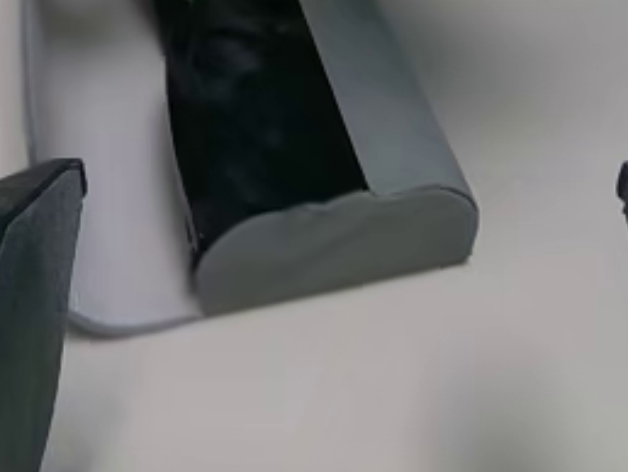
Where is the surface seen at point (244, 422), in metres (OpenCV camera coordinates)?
(-0.013, 0.034, 0.180)

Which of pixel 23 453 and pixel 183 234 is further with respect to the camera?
pixel 183 234

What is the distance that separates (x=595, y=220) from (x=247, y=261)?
0.246 ft

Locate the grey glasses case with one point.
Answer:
[354, 195]

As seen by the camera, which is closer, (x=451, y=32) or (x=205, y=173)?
(x=205, y=173)

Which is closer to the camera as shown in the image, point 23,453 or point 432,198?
point 23,453

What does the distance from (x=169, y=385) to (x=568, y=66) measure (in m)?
0.126

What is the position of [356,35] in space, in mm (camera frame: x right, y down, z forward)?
(10, -46, 214)

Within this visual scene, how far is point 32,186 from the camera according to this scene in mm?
112

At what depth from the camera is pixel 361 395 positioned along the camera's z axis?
0.182m

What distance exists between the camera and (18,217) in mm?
105

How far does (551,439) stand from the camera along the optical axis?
174 millimetres

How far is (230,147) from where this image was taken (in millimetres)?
194

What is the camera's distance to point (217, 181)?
0.619ft

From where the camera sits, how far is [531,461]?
0.171 m

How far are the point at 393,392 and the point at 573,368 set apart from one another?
34 mm

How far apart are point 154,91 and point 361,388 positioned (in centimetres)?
9.9

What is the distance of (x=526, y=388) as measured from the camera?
0.181m
